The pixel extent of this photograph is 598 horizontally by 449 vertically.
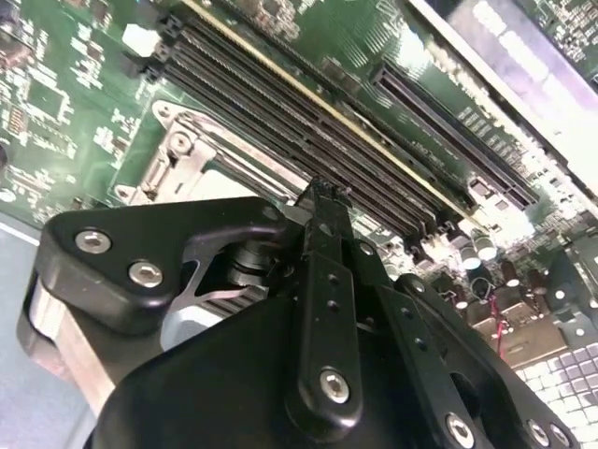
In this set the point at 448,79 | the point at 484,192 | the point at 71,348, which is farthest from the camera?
the point at 484,192

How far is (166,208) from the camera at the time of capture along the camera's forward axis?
0.089m

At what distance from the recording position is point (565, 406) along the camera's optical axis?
167 millimetres

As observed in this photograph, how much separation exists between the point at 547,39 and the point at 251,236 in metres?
0.077

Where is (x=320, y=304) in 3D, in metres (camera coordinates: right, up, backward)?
(0.005, -0.017, -0.080)

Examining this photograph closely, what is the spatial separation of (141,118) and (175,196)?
0.039 meters

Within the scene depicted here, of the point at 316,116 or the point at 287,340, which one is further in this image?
the point at 316,116

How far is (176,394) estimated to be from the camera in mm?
56

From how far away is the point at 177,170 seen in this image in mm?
168

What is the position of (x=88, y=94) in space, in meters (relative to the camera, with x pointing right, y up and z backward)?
(-0.089, 0.054, -0.156)

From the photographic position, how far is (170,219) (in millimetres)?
86

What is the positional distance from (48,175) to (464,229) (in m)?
0.205

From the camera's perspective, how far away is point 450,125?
13.7 cm

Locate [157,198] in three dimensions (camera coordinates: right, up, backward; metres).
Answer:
(-0.068, 0.012, -0.181)

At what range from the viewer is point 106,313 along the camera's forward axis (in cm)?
6.7

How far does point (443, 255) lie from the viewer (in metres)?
0.169

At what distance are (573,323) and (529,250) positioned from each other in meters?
0.039

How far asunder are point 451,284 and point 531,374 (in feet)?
0.185

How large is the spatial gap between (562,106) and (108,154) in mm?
175

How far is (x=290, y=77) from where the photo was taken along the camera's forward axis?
0.137m

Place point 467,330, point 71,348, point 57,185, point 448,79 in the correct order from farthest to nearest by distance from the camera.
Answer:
1. point 57,185
2. point 448,79
3. point 467,330
4. point 71,348

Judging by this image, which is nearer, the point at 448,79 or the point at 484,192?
the point at 448,79

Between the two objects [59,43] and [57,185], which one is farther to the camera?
[57,185]
